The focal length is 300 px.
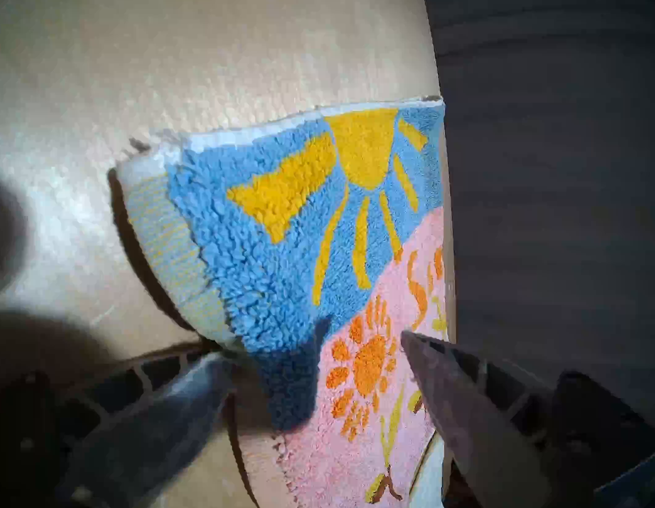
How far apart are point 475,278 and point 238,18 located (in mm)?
1094

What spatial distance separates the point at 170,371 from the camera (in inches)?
3.09

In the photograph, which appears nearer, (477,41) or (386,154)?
(386,154)

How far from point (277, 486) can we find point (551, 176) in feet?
3.224

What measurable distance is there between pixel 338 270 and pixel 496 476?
0.353ft

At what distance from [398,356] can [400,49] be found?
0.266 m

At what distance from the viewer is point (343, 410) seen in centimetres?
17.0

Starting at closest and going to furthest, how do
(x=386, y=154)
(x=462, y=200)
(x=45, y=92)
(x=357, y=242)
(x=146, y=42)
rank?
(x=45, y=92), (x=146, y=42), (x=357, y=242), (x=386, y=154), (x=462, y=200)

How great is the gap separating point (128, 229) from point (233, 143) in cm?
4.3

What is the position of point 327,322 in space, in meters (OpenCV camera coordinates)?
(0.000, 0.034, 0.147)

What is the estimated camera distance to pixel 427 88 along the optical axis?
320mm

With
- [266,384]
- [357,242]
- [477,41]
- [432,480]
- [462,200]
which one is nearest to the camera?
[266,384]

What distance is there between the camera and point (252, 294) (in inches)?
3.83

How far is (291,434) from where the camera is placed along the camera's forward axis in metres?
0.132

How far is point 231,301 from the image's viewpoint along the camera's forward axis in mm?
92

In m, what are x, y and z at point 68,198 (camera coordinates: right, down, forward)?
(-0.064, -0.014, 0.063)

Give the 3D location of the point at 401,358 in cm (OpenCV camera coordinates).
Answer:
(6.2, 8.6, 24.6)

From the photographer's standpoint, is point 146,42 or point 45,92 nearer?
point 45,92

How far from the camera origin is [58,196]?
0.061 metres

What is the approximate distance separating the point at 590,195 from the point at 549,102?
0.279m

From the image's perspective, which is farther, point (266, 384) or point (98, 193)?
point (266, 384)

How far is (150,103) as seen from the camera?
0.079 m

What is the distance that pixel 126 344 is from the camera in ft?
0.254
